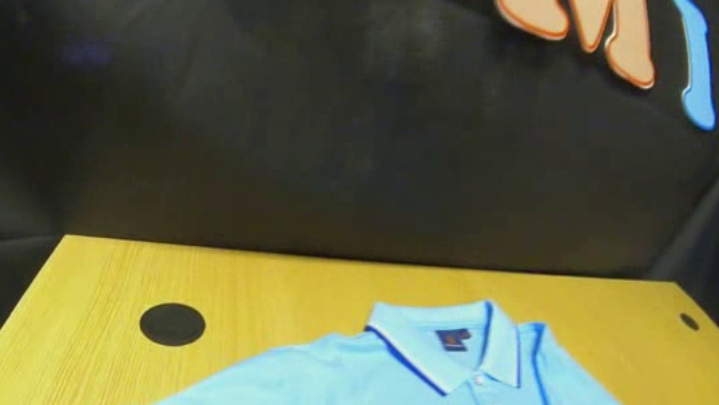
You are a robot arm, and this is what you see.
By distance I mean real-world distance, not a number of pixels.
how far the point at 250,320 from the point at 92,341
Answer:
Measured point to point, the point at 250,320 and the point at 92,341 are 12.0 cm apart.
is the point at 10,388 closer than 30 cm to the camera
Answer:
yes
What's the depth to the point at 38,126?
Answer:
From the lens, the point at 38,126 is about 29.2 cm away.
